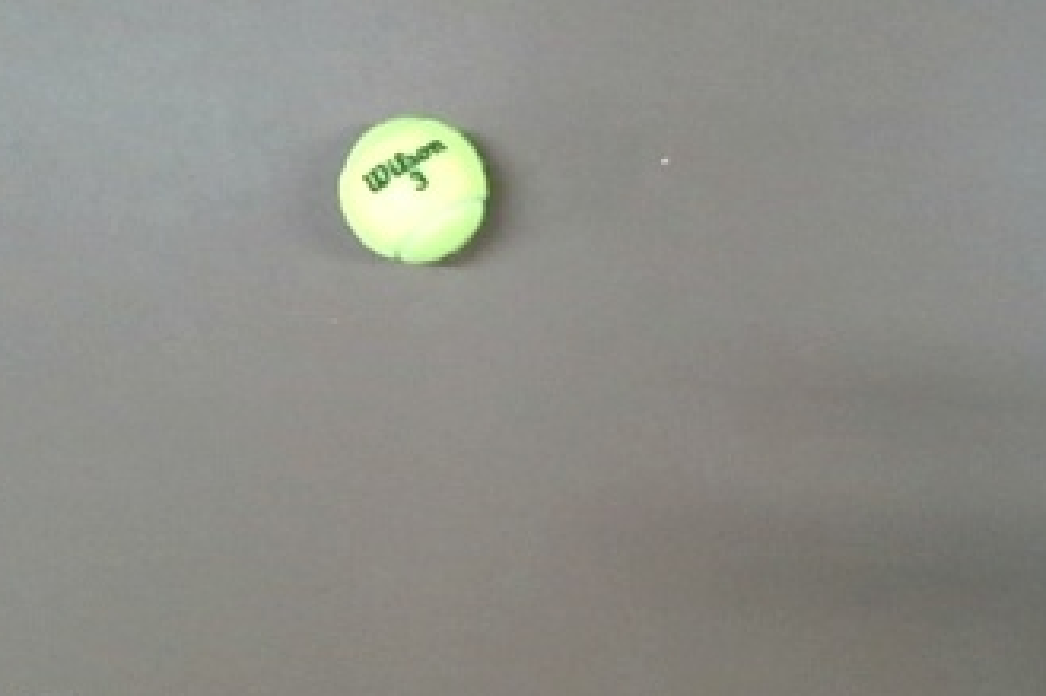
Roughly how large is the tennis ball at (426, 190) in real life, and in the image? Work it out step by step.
Physical size ~ 6.8 cm
Endpoints: (341, 190), (488, 190)
Apparent size = 488 - 341 = 147 px
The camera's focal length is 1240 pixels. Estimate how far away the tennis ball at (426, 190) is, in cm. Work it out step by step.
Depth = focal length * physical size / apparent size = 1240 * 6.8 / 147 = 57.4 cm
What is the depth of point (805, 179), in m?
0.612
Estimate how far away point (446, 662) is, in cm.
63.7
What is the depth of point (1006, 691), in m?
0.628
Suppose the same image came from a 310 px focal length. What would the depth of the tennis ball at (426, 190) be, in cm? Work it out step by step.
Depth = focal length * physical size / apparent size = 310 * 6.8 / 147 = 14.3 cm
